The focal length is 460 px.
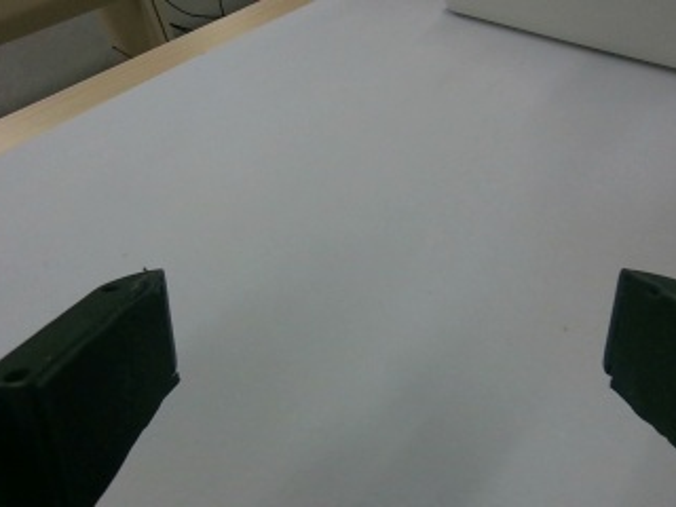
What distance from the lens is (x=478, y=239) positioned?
9.26 inches

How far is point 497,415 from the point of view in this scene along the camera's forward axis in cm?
17.6

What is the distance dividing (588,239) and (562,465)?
0.379 feet

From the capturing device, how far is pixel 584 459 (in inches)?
6.40

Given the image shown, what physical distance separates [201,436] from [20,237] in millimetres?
177

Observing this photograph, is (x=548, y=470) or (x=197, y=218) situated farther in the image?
(x=197, y=218)

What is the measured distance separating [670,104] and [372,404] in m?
0.28

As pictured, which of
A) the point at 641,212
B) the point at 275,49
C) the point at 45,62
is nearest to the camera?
the point at 641,212

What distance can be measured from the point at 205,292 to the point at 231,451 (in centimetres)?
8.1

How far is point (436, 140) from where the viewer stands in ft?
0.96

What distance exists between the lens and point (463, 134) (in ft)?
0.97

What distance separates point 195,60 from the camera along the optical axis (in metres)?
0.40

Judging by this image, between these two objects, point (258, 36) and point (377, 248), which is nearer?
point (377, 248)

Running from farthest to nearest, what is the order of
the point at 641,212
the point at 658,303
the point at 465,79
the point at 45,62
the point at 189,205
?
the point at 45,62, the point at 465,79, the point at 189,205, the point at 641,212, the point at 658,303

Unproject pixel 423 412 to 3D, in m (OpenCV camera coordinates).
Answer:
(0.034, 0.063, 0.180)

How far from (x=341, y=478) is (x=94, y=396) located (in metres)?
0.12

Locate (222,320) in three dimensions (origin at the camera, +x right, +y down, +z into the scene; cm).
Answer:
(-5.4, 3.1, 21.8)

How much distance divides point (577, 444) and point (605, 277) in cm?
8.4

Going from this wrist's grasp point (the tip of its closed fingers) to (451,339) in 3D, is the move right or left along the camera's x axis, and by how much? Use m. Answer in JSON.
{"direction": "right", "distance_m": 0.036}

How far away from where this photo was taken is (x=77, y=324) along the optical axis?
7.4 cm

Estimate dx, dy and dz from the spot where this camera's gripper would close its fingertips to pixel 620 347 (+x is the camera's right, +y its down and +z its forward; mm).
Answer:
(43, 11, -24)

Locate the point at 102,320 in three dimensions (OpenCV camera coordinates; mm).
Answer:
(-38, 11, 75)

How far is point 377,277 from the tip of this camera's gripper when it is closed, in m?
0.11

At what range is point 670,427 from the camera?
0.08m

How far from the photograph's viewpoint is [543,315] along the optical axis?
0.20m

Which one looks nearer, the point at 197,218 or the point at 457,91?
the point at 197,218

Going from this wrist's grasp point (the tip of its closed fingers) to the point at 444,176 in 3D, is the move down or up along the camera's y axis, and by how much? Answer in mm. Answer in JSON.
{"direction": "up", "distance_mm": 53}
